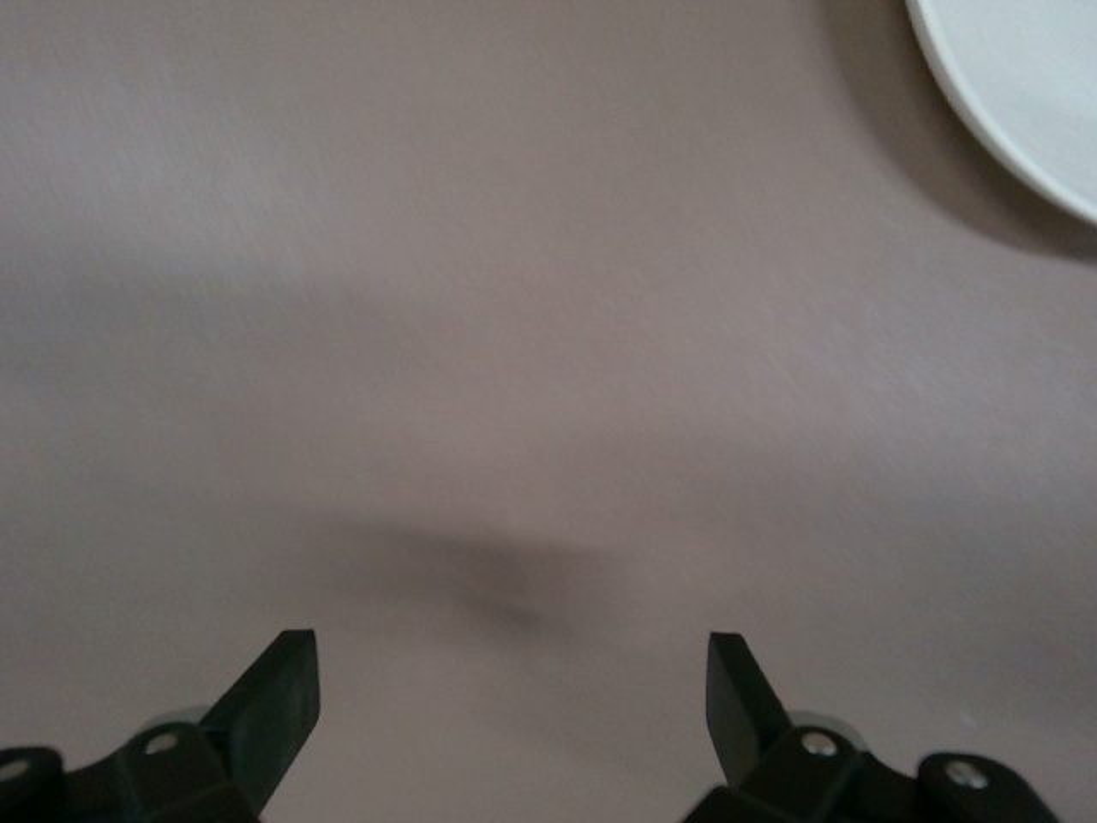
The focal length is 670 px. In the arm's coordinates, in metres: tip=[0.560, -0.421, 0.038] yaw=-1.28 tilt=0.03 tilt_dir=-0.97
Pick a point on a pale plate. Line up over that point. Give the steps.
Pale plate: at (1029, 84)
Where the gripper would land: (517, 605)
Offset right in the image ≈ 0.145 m
Offset up in the image ≈ 0.150 m
Image right, in the arm's axes = (cos(yaw), sin(yaw)) = (cos(-1.28), sin(-1.28)) = (0.287, -0.958)
Image up, in the arm's axes = (-sin(yaw), cos(yaw)) = (0.958, 0.287)
Move = offset right * image right + offset up * image up = 0.145 * (0.287, -0.958) + 0.150 * (0.958, 0.287) = (0.185, -0.096) m
Target = tip + move = (0.560, -0.421) + (0.185, -0.096) = (0.745, -0.517) m
Distance to move = sqrt(0.185^2 + (-0.096)^2) = 0.208 m
Lined up to begin with (within 0.02 m)? 0.208 >= 0.02, so no
